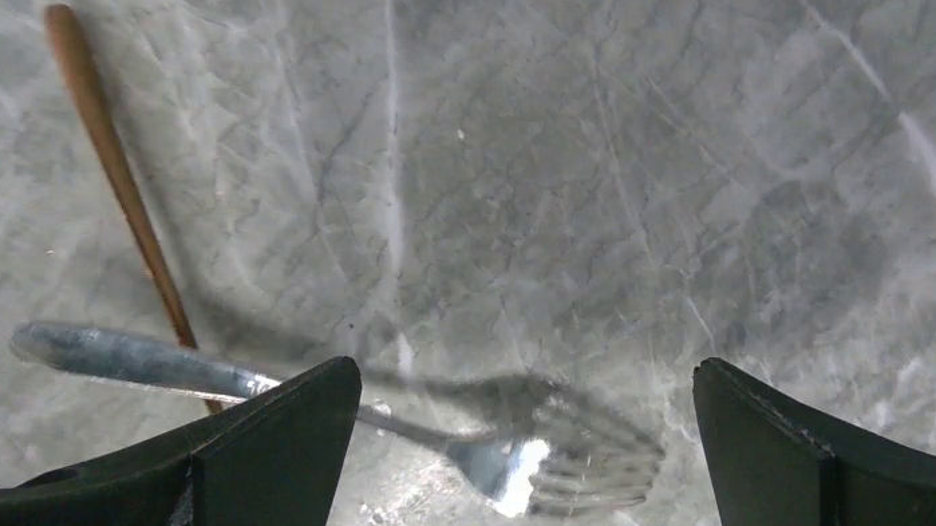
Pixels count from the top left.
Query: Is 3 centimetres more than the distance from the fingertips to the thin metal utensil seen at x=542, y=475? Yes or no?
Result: No.
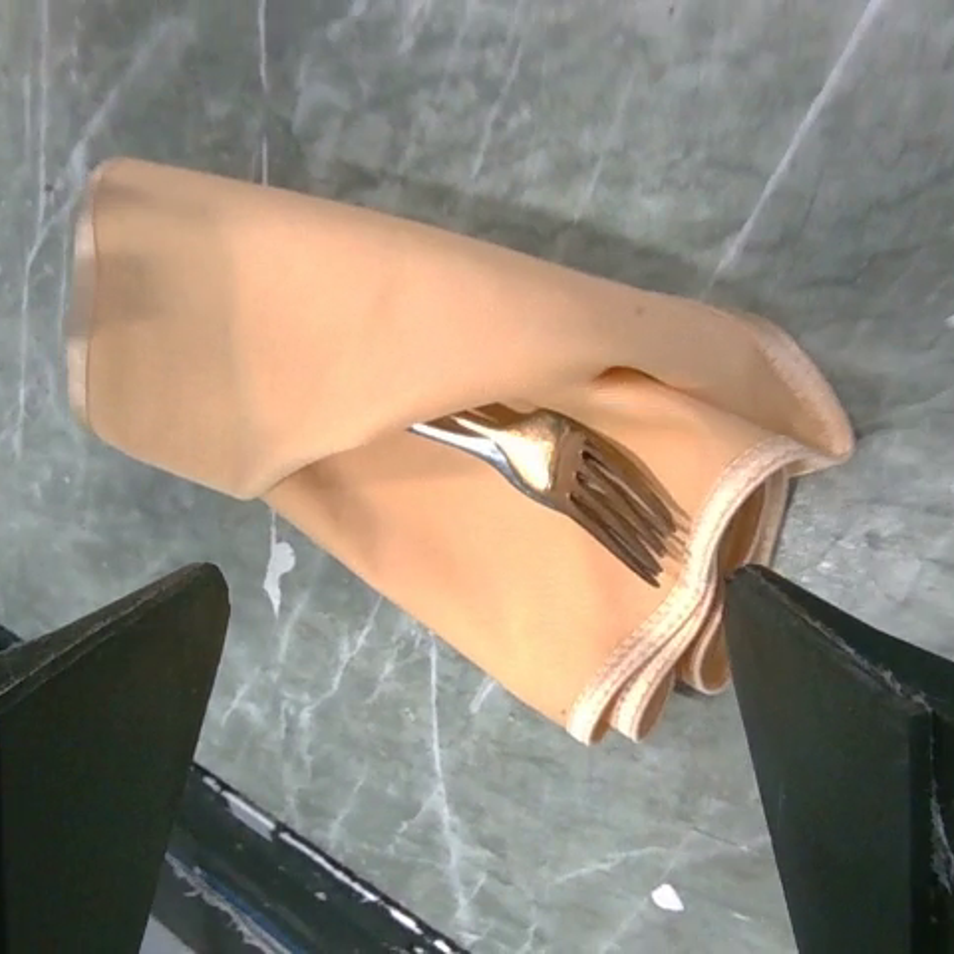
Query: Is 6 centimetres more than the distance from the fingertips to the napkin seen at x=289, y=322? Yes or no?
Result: No.
